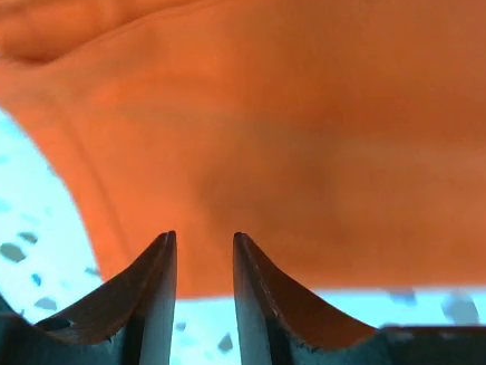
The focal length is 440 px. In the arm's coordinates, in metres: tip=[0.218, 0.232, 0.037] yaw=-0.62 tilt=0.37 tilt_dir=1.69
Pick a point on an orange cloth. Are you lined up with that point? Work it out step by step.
Orange cloth: pixel (328, 88)
Going straight down, the gripper lands at: (215, 214)
Offset right in the picture ~ 0.032 m
Offset up in the picture ~ 0.053 m
Picture right, in the arm's axes = (cos(yaw), sin(yaw)) = (cos(-0.62), sin(-0.62)) = (0.814, -0.581)
Picture up, in the arm's axes = (-sin(yaw), cos(yaw)) = (0.581, 0.814)
Move = offset right * picture right + offset up * picture up = 0.032 * (0.814, -0.581) + 0.053 * (0.581, 0.814) = (0.057, 0.025) m
Goal = tip + move = (0.218, 0.232) + (0.057, 0.025) = (0.275, 0.257) m
Distance to move = sqrt(0.057**2 + 0.025**2) = 0.062 m
Lined up (within 0.02 m)? 0.062 >= 0.02, so no
